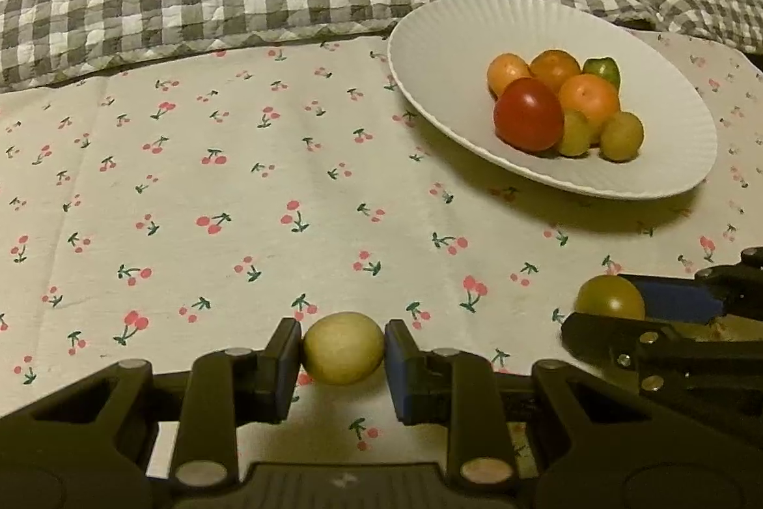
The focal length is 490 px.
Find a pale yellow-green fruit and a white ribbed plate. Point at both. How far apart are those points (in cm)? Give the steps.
Pale yellow-green fruit: pixel (344, 347), depth ≈ 14.4 cm
White ribbed plate: pixel (445, 44), depth ≈ 30.2 cm
Gap in the image plane ≈ 16.8 cm
Depth gap = 30.2 − 14.4 = 15.8 cm
Distance = √(gap in the image plane² + depth gap²) = √(16.8² + 15.8²) = 23.1 cm
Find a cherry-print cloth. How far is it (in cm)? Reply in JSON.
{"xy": [159, 212], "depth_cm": 23.9}
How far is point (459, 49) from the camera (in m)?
0.30
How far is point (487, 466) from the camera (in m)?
0.06
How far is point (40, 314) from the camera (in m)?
0.20
